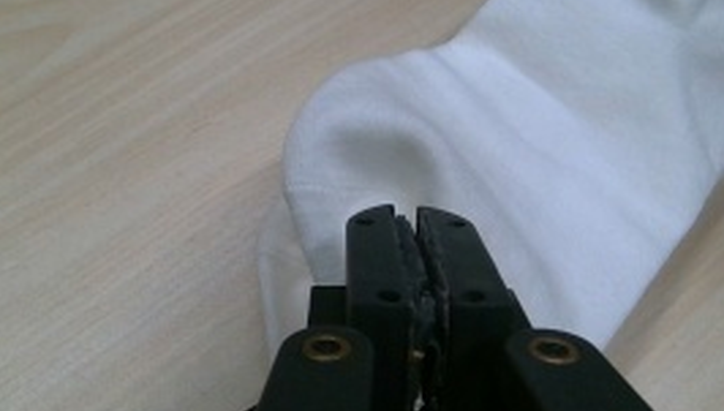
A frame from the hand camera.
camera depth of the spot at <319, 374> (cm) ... 6.5
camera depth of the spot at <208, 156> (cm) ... 17.3
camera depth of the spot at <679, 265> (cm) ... 17.2
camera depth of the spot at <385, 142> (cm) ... 10.1
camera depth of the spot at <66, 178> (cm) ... 16.4
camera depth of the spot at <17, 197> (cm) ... 15.9
